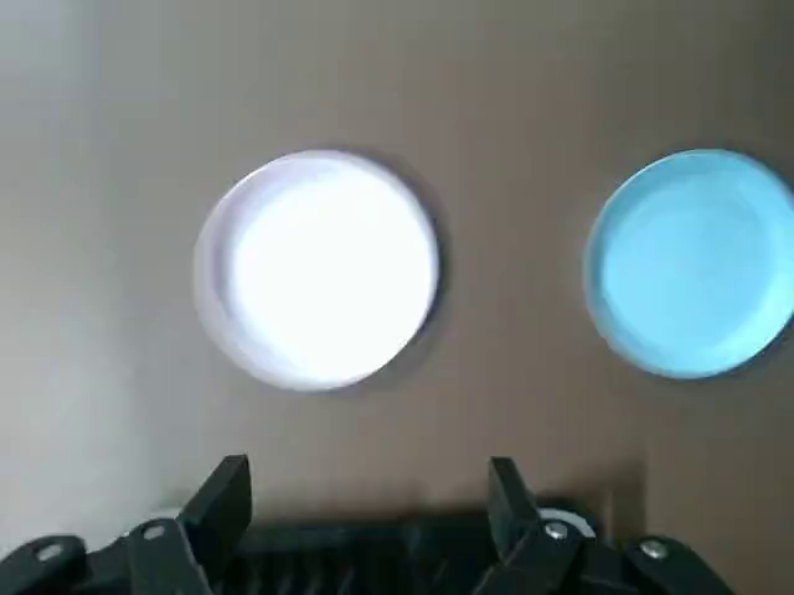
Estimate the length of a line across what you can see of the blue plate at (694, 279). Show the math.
Physical size: about 19.4 cm
Edge pixels: (688, 150), (688, 378)
Size in pixels = 378 - 150 = 228 px
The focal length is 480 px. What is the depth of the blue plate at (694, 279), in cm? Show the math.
Depth = focal length * physical size / size in pixels = 480 * 19.4 / 228 = 40.8 cm
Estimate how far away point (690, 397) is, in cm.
42.4
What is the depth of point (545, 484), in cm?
42.6
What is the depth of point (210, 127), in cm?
39.1
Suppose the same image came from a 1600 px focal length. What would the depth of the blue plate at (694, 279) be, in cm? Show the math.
Depth = focal length * physical size / size in pixels = 1600 * 19.4 / 228 = 136.1 cm
